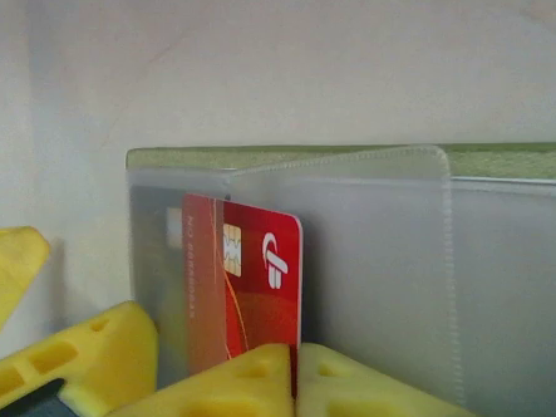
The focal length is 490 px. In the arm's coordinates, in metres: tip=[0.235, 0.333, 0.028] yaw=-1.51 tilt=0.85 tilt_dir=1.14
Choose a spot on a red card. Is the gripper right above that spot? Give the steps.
Red card: at (260, 281)
Going straight down, the gripper lands at: (331, 352)
Gap right in the picture ~ -0.016 m
Gap up in the picture ~ 0.013 m
Picture right, in the arm's axes = (cos(yaw), sin(yaw)) = (cos(-1.51), sin(-1.51)) = (0.061, -0.998)
Picture up, in the arm's axes = (-sin(yaw), cos(yaw)) = (0.998, 0.061)
Move = gap right * picture right + gap up * picture up = -0.016 * (0.061, -0.998) + 0.013 * (0.998, 0.061) = (0.012, 0.017) m
New position = tip + move = (0.235, 0.333) + (0.012, 0.017) = (0.247, 0.350) m
Distance to move = sqrt(0.012**2 + 0.017**2) = 0.021 m
Lined up (within 0.02 m)? 0.021 >= 0.02, so no
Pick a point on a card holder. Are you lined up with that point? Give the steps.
Card holder: at (416, 158)
Going straight down, the gripper lands at: (331, 352)
Gap right in the picture ~ 0.017 m
Gap up in the picture ~ 0.041 m
Picture right, in the arm's axes = (cos(yaw), sin(yaw)) = (cos(-1.51), sin(-1.51)) = (0.061, -0.998)
Picture up, in the arm's axes = (-sin(yaw), cos(yaw)) = (0.998, 0.061)
Move = gap right * picture right + gap up * picture up = 0.017 * (0.061, -0.998) + 0.041 * (0.998, 0.061) = (0.042, -0.014) m
New position = tip + move = (0.235, 0.333) + (0.042, -0.014) = (0.277, 0.319) m
Distance to move = sqrt(0.042**2 + (-0.014)**2) = 0.044 m
Lined up (within 0.02 m)? 0.044 >= 0.02, so no
